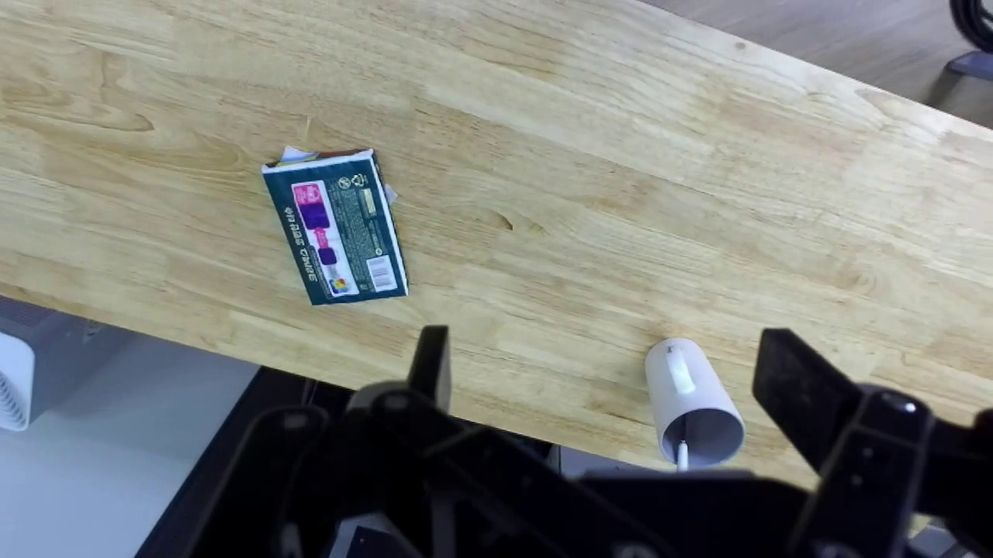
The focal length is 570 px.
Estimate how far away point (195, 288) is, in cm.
65.4
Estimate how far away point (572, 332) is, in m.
0.663
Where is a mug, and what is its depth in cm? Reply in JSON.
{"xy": [690, 379], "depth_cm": 56.0}
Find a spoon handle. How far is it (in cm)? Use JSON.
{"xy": [683, 456], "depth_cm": 57.9}
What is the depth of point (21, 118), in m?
0.565
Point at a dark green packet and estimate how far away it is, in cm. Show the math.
Location: (338, 233)
Endpoints: (289, 244), (389, 205)
Size in pixels = √((389 − 289)² + (244 − 205)²) = 107 px
True size ≈ 11.3 cm
Depth = focal length × true size ÷ size in pixels = 570 × 11.3 ÷ 107 = 60.2 cm
